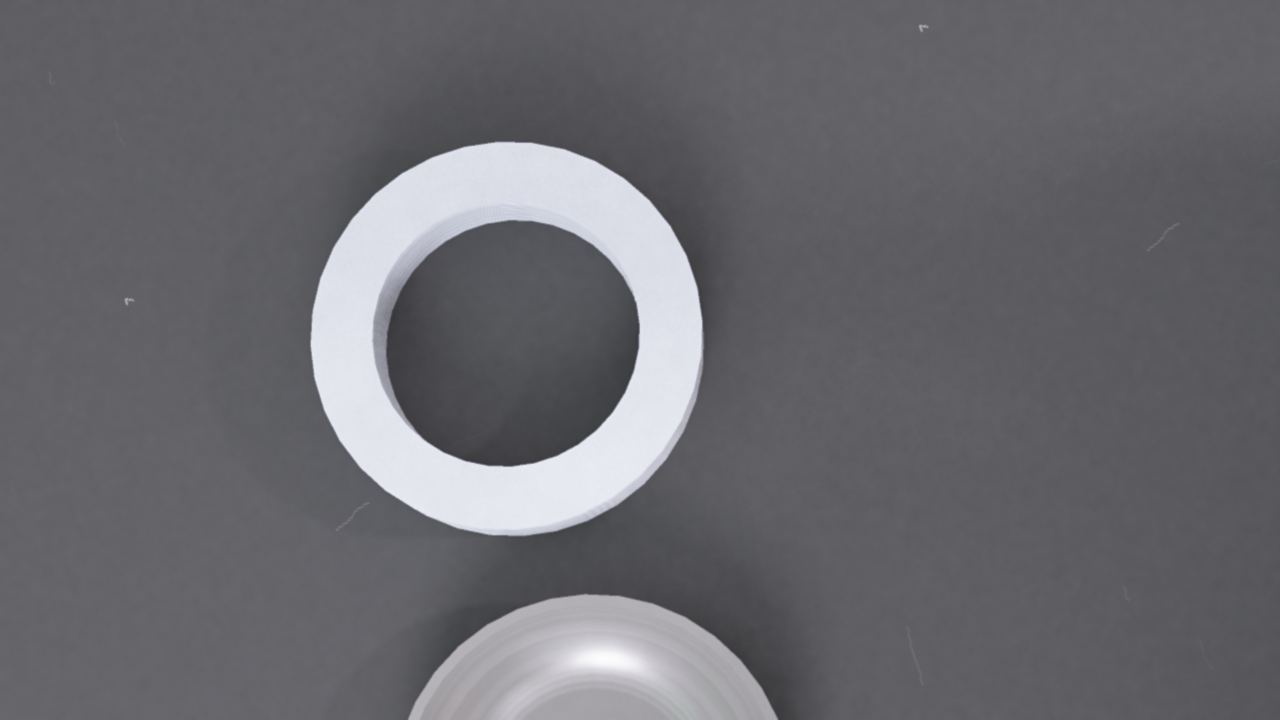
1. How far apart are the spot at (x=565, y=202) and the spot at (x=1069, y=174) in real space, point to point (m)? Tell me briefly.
That's roughly 0.149 metres.
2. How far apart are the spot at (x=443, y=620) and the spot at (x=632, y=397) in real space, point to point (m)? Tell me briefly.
That's roughly 0.086 metres.
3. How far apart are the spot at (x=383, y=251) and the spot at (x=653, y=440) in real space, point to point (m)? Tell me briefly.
That's roughly 0.094 metres.
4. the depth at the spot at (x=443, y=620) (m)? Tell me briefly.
Maybe 0.631 metres.
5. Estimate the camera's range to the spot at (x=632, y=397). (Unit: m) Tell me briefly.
Somewhere near 0.614 metres.
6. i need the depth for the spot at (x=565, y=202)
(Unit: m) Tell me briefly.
I'd estimate 0.624 metres.
